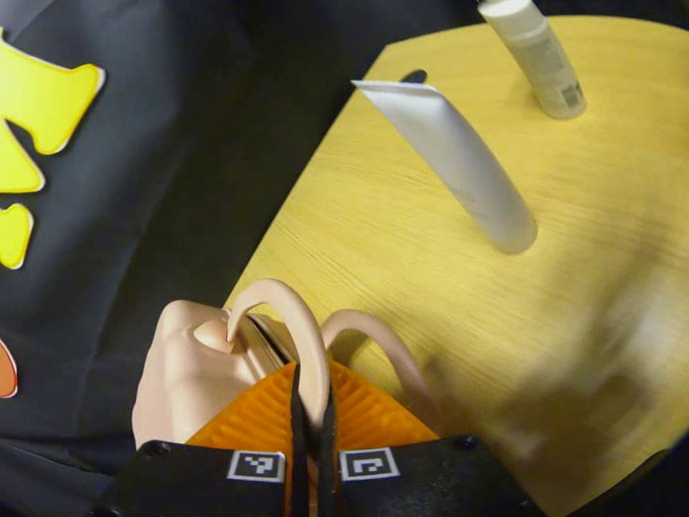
Tell me the distance from the camera to the spot at pixel (209,72). Tell me briefly.

Around 28.8 centimetres.

What's the camera depth reading for the white tube at (462,161)? Answer in a sentence.

The white tube at (462,161) sits about 12.0 centimetres away.

Is the gap between the camera and the spot at pixel (214,167) smaller than 21 centimetres?

no

